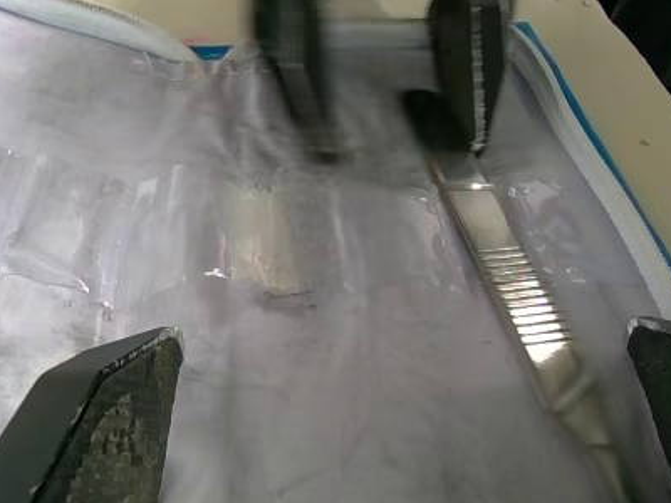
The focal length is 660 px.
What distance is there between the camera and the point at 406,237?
0.123 m

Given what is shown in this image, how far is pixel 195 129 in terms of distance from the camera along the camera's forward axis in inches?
5.63

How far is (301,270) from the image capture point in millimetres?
117

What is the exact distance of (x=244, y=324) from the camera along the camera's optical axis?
10.8cm

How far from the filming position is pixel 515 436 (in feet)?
0.309

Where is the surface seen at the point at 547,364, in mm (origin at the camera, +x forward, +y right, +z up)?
(103, 33, -18)

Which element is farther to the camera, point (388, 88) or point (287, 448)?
point (388, 88)

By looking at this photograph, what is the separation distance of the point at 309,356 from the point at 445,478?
29mm

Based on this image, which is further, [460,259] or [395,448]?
[460,259]

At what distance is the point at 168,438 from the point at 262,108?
0.083m

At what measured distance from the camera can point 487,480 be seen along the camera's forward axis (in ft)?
0.294

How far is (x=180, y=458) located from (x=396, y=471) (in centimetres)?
3.1

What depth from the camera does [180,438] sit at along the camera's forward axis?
9.4 centimetres

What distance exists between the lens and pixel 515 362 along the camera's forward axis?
0.103m

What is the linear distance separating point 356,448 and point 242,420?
17mm

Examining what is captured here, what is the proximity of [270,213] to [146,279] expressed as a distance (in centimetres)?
2.7

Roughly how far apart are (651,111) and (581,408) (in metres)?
0.094

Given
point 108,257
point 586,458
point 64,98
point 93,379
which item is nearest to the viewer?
point 93,379

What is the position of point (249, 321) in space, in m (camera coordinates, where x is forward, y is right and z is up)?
(0.109, -0.014, -0.012)

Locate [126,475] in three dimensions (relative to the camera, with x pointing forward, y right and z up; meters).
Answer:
(0.073, -0.024, -0.025)

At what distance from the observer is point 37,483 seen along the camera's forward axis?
0.189 ft

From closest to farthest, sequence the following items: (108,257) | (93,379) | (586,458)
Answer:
(93,379) → (586,458) → (108,257)

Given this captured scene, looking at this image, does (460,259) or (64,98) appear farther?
(64,98)
